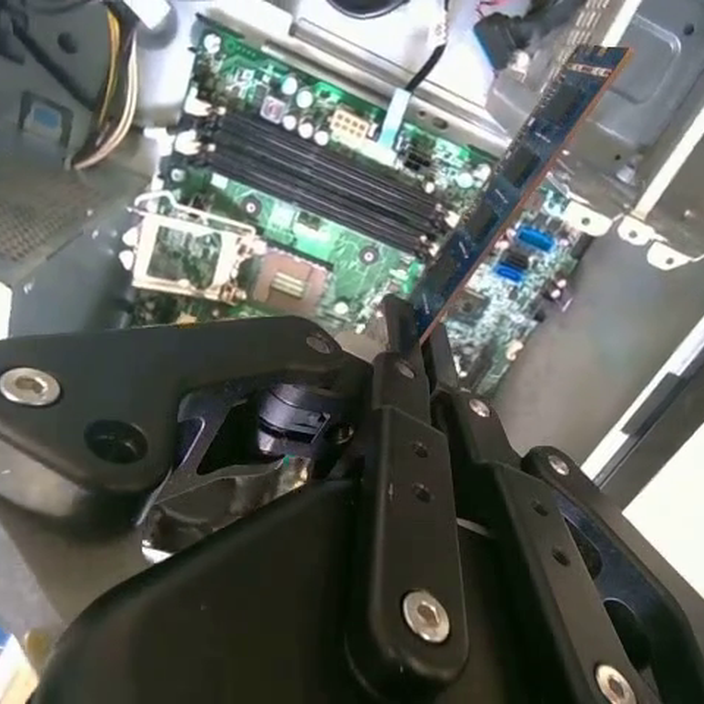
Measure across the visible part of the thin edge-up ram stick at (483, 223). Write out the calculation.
True span ≈ 7.6 cm
Opposite edges: (417, 321), (605, 47)
Span in pixels = sqrt((605 - 417)^2 + (321 - 47)^2) = 332 px
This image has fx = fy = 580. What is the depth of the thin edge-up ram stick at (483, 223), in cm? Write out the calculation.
Depth = focal length * true span / span in pixels = 580 * 7.6 / 332 = 13.3 cm
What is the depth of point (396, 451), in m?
0.088
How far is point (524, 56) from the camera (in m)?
0.247
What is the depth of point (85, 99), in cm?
31.5
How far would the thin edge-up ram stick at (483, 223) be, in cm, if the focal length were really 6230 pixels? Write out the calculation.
Depth = focal length * true span / span in pixels = 6230 * 7.6 / 332 = 142.6 cm
